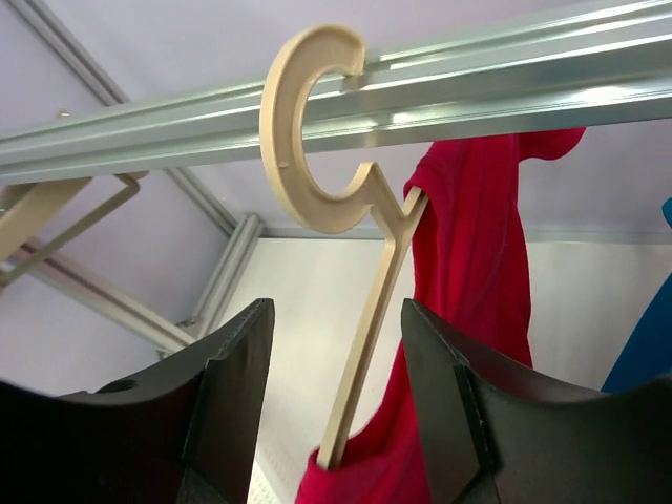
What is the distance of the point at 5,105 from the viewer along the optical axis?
548mm

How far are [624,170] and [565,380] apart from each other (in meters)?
0.286

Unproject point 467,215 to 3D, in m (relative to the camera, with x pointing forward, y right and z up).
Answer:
(0.257, 0.080, 0.025)

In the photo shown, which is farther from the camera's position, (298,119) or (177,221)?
(177,221)

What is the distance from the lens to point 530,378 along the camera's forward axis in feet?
0.258

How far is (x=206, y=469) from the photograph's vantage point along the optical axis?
7.9 cm

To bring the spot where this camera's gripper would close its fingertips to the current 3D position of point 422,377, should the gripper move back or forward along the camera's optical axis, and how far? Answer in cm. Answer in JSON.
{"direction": "back", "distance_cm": 3.2}

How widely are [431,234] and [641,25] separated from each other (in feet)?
0.450

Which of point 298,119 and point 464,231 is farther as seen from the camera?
point 464,231

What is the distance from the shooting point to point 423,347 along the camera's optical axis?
0.382 ft

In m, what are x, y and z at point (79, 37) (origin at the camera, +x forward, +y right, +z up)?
(0.604, -0.388, 0.326)

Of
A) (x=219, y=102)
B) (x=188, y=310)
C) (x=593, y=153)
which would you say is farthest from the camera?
(x=188, y=310)

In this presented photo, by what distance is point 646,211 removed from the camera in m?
0.577

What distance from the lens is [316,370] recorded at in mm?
668

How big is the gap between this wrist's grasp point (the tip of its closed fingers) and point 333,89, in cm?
8.9

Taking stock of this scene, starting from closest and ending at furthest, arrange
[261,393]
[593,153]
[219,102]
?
1. [261,393]
2. [219,102]
3. [593,153]

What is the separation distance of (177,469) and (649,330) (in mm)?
387

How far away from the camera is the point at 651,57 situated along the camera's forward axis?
0.121 meters

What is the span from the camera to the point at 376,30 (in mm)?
474

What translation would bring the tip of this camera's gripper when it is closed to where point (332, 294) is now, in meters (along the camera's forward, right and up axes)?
(0.595, -0.013, -0.049)

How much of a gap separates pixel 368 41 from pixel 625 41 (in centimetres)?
41.9

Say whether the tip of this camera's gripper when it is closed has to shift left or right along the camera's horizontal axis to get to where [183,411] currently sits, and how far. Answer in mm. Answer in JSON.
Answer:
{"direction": "left", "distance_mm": 24}

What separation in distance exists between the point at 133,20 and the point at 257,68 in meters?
0.179

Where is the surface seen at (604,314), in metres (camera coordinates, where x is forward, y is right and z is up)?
(0.559, 0.363, -0.080)

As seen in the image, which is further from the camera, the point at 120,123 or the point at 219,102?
the point at 120,123

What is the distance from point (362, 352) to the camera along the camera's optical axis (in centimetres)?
20.0

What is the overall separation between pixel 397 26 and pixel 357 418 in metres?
0.517
